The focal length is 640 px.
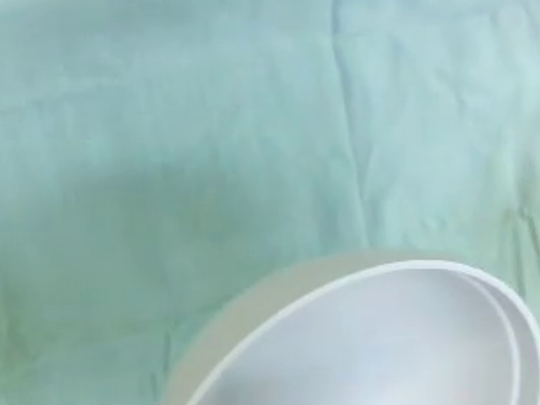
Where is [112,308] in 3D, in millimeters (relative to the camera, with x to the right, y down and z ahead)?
(-68, 46, 270)

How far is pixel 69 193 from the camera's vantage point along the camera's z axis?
0.844 ft

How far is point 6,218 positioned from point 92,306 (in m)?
0.054

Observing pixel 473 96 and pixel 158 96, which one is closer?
pixel 158 96

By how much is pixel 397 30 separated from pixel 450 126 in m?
0.057

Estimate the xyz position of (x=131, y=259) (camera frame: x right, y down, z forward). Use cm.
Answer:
(-5.9, 2.4, 27.1)

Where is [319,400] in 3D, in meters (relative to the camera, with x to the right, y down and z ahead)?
(0.014, 0.052, 0.164)

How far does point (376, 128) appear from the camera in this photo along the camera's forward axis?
0.308 meters

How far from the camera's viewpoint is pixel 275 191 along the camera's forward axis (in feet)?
0.960

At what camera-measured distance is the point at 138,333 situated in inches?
10.89

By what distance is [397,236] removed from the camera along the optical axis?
0.320 m

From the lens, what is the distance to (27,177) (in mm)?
248

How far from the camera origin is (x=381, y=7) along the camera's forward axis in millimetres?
295

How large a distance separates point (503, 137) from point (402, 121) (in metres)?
0.068

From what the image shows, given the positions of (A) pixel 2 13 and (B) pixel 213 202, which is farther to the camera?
(B) pixel 213 202

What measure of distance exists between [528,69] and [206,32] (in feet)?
0.620

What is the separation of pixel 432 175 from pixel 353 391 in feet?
0.592

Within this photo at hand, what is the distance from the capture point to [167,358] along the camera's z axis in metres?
0.283

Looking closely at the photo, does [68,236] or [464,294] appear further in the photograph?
[68,236]

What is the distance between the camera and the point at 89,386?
0.270 meters

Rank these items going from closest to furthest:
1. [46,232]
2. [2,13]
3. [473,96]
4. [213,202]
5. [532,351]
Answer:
[532,351] < [2,13] < [46,232] < [213,202] < [473,96]

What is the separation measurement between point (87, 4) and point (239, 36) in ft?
0.223

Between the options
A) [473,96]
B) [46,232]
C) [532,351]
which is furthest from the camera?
[473,96]
